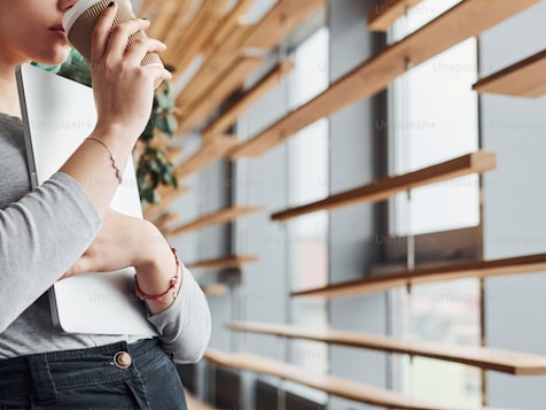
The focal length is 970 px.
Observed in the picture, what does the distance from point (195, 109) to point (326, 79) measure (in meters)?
0.52

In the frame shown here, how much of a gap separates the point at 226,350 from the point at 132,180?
12.1 feet

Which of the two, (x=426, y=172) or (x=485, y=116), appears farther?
(x=485, y=116)

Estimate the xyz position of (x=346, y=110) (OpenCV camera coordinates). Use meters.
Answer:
(0.25, -0.32, 3.31)

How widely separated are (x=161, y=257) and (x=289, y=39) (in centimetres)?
297

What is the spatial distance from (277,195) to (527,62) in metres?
2.83

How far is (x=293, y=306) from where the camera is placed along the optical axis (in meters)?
4.18

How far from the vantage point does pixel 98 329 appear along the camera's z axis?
1.09 metres

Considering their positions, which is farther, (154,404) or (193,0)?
(193,0)

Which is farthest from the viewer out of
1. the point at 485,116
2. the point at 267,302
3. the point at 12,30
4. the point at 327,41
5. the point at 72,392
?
the point at 267,302

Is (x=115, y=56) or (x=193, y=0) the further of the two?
(x=193, y=0)

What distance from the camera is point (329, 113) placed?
229 centimetres

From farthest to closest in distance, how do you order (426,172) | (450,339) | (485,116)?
(450,339) > (485,116) > (426,172)

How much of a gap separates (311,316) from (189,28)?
1.30 m

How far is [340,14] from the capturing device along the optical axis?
126 inches

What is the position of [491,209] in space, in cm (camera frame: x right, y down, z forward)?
(45, 1, 203)

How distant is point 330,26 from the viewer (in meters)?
3.20

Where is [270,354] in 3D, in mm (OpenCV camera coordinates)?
(-14, 640, 4212)

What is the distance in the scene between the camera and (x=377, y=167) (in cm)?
331

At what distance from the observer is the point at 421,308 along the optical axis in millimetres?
2827

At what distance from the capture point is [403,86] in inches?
118

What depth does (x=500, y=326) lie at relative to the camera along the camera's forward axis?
80.9 inches

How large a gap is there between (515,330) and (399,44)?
0.68 m
